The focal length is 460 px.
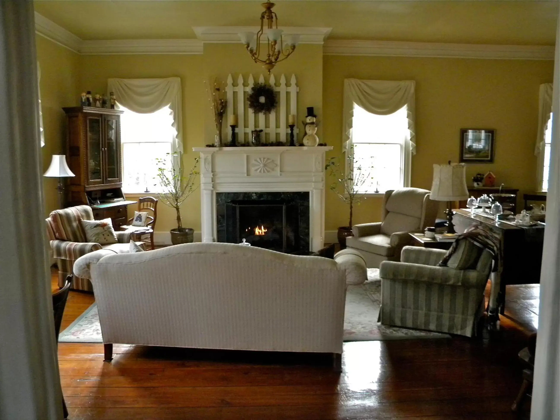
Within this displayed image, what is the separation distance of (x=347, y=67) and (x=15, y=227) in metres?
5.72

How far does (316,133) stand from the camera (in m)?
6.15

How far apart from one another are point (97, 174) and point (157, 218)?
1.21 meters

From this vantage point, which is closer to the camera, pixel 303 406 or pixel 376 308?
pixel 303 406

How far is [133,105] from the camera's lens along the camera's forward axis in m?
6.65

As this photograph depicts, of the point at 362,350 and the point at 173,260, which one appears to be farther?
the point at 362,350

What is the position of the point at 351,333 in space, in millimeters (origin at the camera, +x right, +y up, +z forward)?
(561, -976, 3607)

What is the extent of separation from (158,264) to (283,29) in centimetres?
402

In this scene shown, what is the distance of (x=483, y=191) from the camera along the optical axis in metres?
6.75

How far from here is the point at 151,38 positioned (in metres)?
6.41

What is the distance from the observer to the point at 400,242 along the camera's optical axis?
502cm

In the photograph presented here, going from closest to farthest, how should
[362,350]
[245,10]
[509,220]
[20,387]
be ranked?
[20,387] → [362,350] → [509,220] → [245,10]

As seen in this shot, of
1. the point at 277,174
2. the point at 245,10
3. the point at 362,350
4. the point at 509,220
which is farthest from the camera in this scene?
the point at 277,174

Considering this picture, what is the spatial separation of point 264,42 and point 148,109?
197 cm

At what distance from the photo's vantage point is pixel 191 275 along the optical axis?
2820 millimetres

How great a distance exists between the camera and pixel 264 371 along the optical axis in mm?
2990

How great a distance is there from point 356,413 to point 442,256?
1.80 meters

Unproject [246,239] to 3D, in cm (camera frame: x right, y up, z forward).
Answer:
(-45, -41, 624)

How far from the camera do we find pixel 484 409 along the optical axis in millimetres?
2570

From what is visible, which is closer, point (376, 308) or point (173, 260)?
point (173, 260)

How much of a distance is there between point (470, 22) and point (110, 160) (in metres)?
4.96

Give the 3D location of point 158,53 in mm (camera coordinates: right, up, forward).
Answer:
(-1751, 2269, 6621)

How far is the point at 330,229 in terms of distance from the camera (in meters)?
7.00
